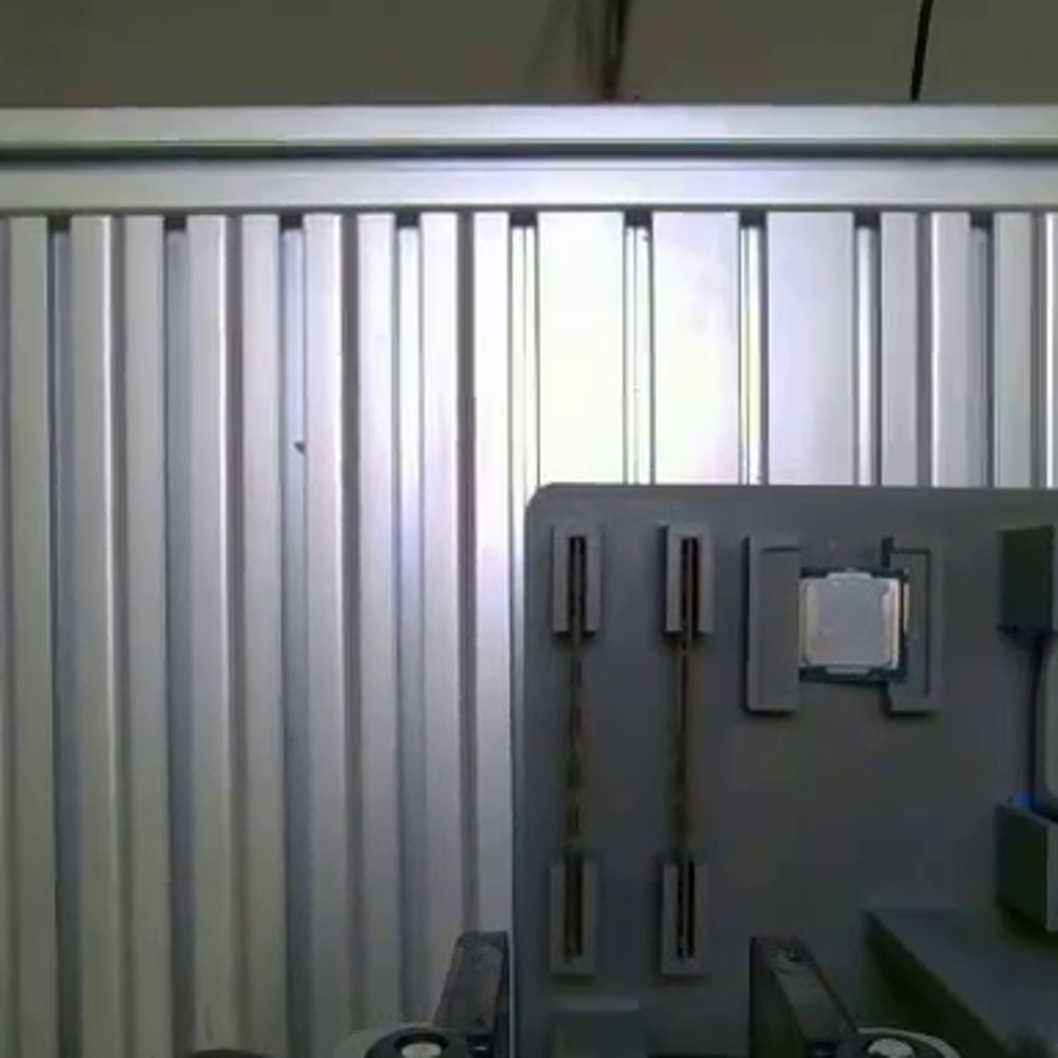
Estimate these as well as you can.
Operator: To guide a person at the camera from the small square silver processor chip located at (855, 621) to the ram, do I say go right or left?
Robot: left
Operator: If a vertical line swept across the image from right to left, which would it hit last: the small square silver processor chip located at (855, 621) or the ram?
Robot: the ram
